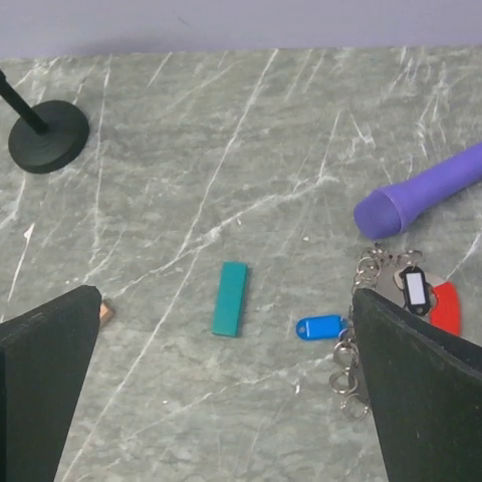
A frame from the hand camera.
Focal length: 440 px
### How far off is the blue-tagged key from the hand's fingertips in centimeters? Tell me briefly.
Measured from the fingertips, the blue-tagged key is 29.5 centimeters away.

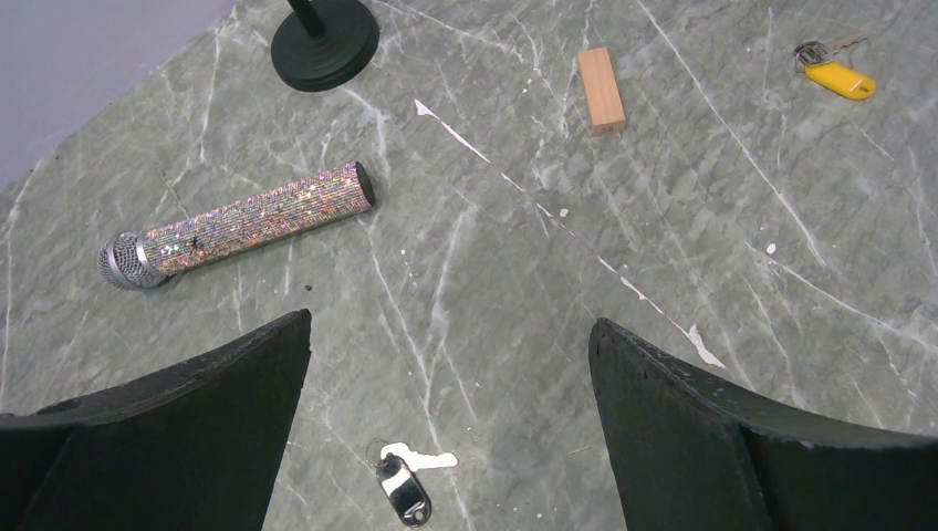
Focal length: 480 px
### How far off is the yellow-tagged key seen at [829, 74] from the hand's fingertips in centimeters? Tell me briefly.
Measured from the fingertips, the yellow-tagged key seen at [829, 74] is 38.0 centimeters away.

